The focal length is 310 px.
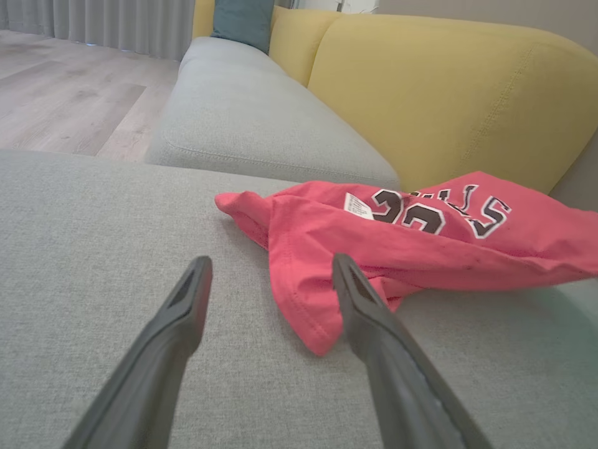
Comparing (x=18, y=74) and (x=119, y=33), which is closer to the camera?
(x=18, y=74)

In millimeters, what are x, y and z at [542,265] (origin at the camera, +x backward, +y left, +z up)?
(-232, -177, -30)

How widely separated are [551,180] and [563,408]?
0.660 meters

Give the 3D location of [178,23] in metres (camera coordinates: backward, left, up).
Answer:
(-2.999, 1.212, 2.032)

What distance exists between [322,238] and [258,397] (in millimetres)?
121

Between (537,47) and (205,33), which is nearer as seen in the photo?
(537,47)

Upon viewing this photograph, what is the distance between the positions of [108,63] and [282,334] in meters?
2.993

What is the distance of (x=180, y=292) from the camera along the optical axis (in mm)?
82

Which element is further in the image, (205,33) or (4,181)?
(205,33)

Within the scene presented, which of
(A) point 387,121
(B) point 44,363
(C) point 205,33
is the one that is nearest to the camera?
(B) point 44,363

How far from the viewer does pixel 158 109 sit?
170.3 centimetres

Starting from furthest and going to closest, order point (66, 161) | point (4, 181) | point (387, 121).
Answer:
point (387, 121) → point (66, 161) → point (4, 181)

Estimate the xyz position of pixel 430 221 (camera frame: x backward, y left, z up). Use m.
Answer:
(-0.286, -0.118, 0.002)

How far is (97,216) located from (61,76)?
2.205 metres

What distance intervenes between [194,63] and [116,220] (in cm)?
119.3

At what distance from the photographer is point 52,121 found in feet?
4.025

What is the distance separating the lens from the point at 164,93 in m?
2.024

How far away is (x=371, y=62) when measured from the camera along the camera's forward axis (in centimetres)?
99.6

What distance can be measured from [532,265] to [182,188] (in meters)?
0.333

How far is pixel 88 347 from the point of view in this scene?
0.163m

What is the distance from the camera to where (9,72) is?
5.288ft

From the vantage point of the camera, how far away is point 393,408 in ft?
0.212

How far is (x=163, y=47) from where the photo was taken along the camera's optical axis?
3073 mm
